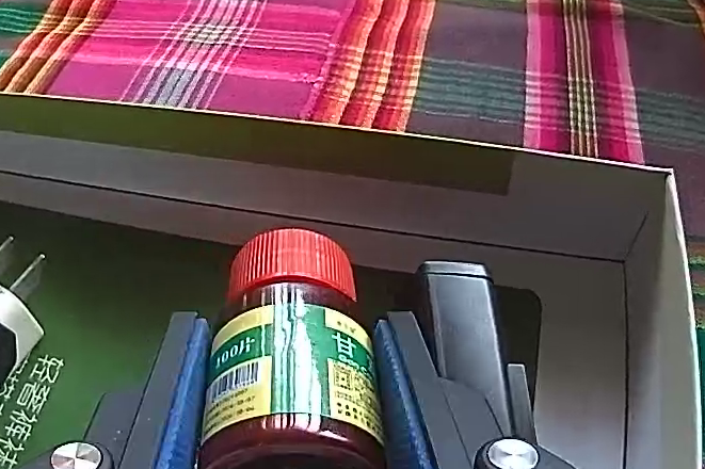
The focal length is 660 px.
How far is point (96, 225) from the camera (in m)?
0.18
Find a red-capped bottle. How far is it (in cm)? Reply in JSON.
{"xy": [291, 432], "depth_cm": 9.2}
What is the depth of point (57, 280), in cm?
16.9
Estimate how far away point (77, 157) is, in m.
0.18
